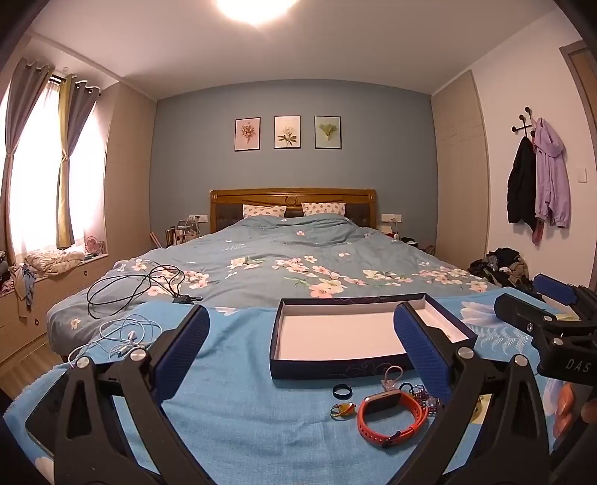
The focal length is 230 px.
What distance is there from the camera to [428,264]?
1.066 meters

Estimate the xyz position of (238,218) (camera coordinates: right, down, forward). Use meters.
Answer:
(-0.658, -0.236, 2.356)

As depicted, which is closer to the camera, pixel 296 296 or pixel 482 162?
pixel 296 296

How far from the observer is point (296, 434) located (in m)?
0.160

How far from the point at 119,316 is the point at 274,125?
2.400 meters

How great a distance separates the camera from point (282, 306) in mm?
418

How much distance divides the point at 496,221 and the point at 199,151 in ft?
10.468

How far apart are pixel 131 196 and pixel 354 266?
2543mm

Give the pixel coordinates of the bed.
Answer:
[298, 254]

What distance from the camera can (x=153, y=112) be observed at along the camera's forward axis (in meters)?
2.234

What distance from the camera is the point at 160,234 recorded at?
2555 millimetres

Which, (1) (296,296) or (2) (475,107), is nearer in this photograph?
(1) (296,296)

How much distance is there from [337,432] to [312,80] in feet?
9.710

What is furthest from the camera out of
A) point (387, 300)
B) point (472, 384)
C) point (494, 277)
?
point (494, 277)

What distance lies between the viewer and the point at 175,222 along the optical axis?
2528 millimetres

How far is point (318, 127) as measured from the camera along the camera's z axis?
2.347 metres

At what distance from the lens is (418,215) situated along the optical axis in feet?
8.177

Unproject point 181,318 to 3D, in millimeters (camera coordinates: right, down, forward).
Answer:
(-225, 146, 372)
